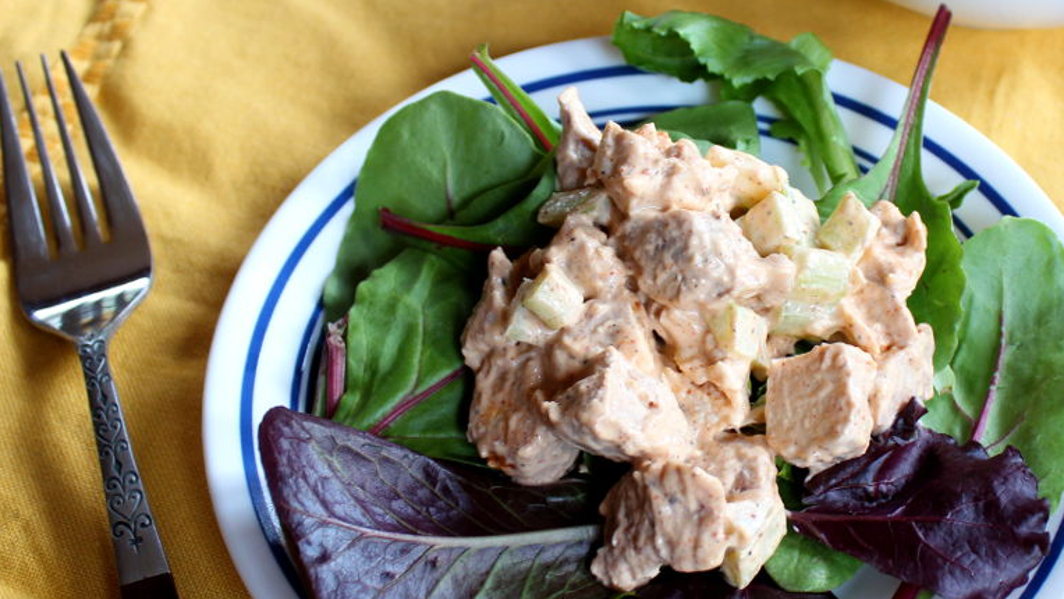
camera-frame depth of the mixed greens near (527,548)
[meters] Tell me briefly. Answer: Roughly 0.343 m from the viewpoint.
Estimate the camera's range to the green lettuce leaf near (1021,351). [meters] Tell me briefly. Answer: Roughly 0.371 m from the viewpoint.
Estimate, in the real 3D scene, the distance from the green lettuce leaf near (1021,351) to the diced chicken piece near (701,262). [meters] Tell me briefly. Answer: Somewhere around 0.075 m.
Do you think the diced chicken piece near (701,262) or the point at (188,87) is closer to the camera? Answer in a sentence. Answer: It's the diced chicken piece near (701,262).
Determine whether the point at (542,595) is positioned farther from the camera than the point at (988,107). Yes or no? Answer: No.
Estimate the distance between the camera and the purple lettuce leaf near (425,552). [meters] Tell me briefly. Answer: Roughly 0.338 m from the viewpoint.
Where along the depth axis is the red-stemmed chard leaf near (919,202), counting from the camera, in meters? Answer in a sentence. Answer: I'd estimate 0.386 m.
